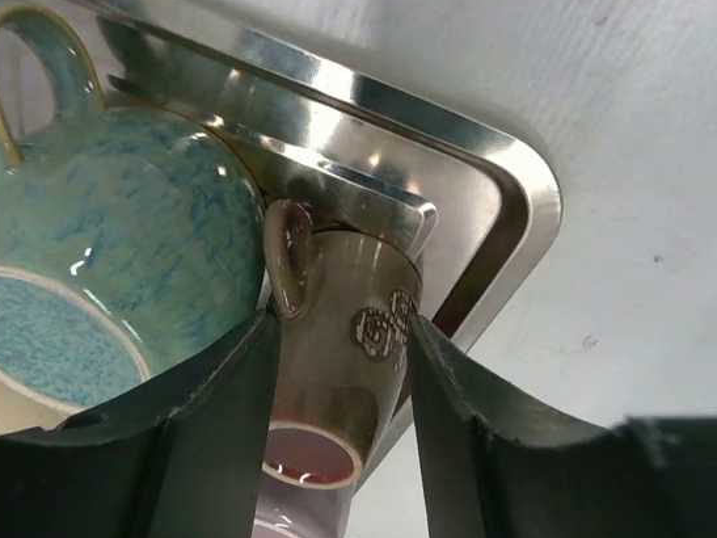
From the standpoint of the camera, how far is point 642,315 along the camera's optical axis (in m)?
0.220

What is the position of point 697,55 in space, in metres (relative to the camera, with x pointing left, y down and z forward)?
(-0.102, -0.064, 0.153)

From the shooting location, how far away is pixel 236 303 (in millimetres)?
172

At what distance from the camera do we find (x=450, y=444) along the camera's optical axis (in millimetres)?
78

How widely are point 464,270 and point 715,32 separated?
11.7 centimetres

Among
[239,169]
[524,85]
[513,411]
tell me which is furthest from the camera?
[239,169]

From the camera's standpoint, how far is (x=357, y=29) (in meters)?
0.166

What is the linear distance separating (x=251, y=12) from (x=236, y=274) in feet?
0.284

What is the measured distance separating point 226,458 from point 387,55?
0.133 m

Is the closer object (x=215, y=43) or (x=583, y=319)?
(x=215, y=43)

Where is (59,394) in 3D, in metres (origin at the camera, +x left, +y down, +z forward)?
(0.105, 0.044, 0.180)

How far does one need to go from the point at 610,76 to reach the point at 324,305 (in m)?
0.121

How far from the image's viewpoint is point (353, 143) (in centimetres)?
19.2

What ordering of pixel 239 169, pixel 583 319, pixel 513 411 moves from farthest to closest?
pixel 583 319
pixel 239 169
pixel 513 411

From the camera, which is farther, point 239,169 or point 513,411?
point 239,169

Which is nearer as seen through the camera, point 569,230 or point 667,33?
point 667,33

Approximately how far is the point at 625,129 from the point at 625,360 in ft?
0.384

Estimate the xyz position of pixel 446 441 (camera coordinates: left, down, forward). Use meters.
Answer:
(-0.014, 0.027, 0.081)

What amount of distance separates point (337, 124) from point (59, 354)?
0.123m

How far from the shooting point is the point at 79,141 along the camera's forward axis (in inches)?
6.14

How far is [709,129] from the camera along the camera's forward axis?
166mm

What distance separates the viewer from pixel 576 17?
15.3 cm

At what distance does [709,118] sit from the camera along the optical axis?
164 mm
